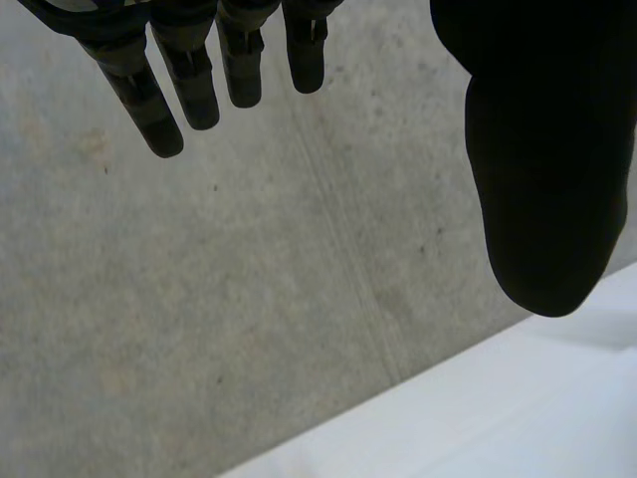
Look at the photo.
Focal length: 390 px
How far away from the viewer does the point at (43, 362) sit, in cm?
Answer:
41.4
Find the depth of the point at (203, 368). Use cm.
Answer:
45.5
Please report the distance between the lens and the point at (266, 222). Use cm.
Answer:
48.9
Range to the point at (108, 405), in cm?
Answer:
42.6
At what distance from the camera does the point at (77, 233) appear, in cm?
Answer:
43.2
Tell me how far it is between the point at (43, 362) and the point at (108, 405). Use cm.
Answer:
8.2
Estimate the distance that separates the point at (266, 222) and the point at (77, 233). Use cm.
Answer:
21.2
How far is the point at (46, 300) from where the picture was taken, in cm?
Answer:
41.9
